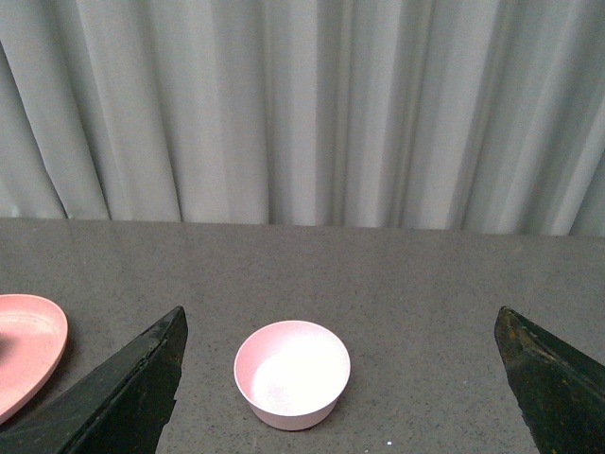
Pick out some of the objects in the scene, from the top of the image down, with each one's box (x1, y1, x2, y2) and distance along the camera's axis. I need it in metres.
gray curtain: [0, 0, 605, 236]; 0.639 m
pink plate: [0, 294, 67, 424]; 0.481 m
pink bowl: [234, 321, 351, 430]; 0.431 m

